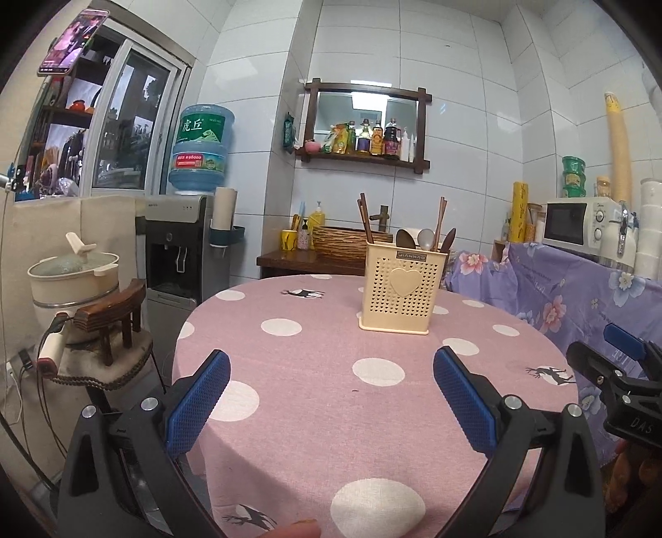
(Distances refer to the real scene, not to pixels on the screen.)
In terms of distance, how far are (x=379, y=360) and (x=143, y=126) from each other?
1.318 metres

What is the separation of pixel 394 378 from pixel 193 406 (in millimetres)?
282

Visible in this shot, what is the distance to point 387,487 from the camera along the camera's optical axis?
145mm

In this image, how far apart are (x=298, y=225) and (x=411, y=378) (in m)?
1.225

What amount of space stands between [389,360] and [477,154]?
1.508m

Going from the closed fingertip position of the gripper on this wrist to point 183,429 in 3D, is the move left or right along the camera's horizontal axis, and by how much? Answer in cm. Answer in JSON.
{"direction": "left", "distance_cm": 4.9}

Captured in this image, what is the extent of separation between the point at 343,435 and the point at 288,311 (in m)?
0.323

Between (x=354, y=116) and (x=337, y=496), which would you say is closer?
(x=337, y=496)

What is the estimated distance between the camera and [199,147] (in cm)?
82.7

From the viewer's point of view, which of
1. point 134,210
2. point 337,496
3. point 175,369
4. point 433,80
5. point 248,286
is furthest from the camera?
point 433,80

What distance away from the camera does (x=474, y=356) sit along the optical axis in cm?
36.4

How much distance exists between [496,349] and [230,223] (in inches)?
37.35

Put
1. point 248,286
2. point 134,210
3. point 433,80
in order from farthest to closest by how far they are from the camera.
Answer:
point 433,80 > point 134,210 > point 248,286

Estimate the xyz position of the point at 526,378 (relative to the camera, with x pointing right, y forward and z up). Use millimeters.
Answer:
(304, 288, -156)

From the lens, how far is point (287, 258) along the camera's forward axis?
1083 mm

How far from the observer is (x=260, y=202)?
1.083 m

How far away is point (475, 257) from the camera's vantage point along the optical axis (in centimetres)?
97.2

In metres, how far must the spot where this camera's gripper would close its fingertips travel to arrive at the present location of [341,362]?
0.222

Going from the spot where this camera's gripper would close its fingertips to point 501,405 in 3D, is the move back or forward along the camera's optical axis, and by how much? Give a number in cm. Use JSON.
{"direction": "back", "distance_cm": 6.8}

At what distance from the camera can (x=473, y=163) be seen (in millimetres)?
1272

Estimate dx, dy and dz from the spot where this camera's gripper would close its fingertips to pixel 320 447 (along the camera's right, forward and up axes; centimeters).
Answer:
(-1.0, 5.7, -11.5)

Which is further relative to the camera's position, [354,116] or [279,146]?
[354,116]

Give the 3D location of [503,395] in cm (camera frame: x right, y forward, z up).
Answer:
(22.9, 25.6, -15.6)

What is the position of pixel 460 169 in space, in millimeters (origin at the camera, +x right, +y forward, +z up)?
(779, 1294, 659)

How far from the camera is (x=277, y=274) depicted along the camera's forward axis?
111.8 cm

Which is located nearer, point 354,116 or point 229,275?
point 229,275

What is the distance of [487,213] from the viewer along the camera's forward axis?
1329mm
